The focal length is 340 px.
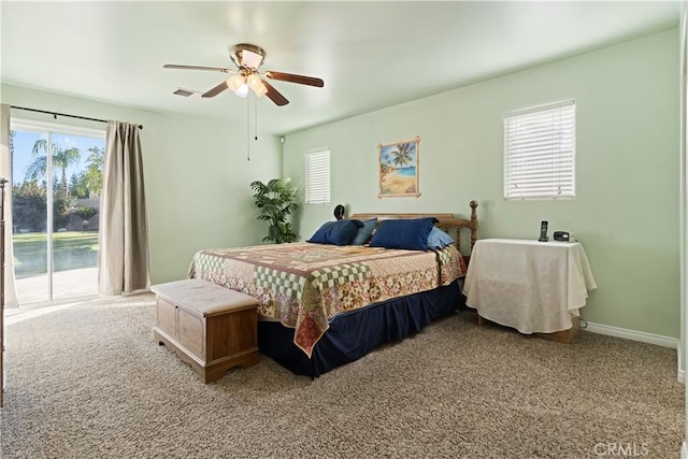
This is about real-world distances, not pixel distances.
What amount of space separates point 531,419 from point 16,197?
5.53 m

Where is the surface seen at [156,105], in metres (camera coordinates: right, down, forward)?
(-2.63, -1.73, 4.78)

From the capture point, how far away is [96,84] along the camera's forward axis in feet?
13.0

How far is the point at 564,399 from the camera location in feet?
6.74

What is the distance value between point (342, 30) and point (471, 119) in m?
1.96

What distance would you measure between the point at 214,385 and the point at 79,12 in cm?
290

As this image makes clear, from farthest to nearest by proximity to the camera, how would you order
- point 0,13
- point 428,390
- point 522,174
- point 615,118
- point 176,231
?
point 176,231 → point 522,174 → point 615,118 → point 0,13 → point 428,390

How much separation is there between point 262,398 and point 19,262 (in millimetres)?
3968

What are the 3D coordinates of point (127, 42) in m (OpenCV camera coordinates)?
(-1.90, -1.64, 2.99)

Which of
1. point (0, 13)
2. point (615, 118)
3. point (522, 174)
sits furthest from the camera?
point (522, 174)

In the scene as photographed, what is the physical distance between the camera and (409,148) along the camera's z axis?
4.65 meters

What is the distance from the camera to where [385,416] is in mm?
1890

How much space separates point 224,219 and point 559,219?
4.89m

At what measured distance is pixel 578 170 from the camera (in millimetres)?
3248

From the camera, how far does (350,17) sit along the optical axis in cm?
264

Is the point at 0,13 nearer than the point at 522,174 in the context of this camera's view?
Yes

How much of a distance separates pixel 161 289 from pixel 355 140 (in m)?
3.58

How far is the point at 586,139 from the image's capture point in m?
3.21

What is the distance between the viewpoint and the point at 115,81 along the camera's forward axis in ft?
12.7

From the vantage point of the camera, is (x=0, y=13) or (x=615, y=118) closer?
(x=0, y=13)

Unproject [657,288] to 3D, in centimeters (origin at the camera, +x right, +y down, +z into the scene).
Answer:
(264, 50, 288)

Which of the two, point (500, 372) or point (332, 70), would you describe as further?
point (332, 70)

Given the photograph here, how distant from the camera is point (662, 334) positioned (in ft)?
9.37
